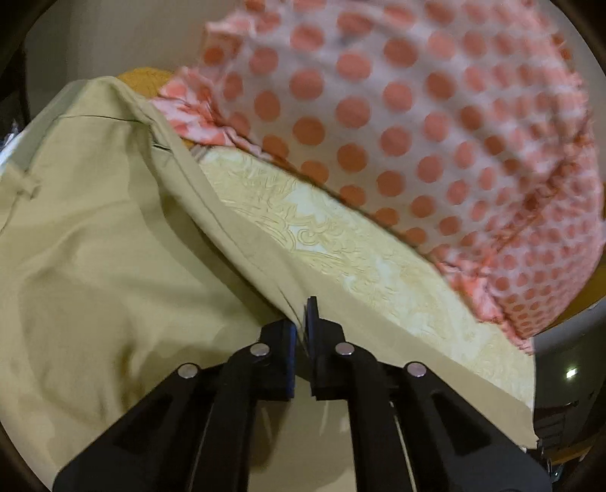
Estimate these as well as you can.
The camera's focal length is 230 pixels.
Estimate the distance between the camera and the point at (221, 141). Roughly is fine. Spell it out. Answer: twenty centimetres
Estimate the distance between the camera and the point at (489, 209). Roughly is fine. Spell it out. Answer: twenty-one centimetres
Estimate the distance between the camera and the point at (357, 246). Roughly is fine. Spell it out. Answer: twenty-one centimetres
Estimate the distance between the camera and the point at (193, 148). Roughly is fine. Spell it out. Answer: eighteen centimetres
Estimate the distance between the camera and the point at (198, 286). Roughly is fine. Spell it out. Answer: twelve centimetres
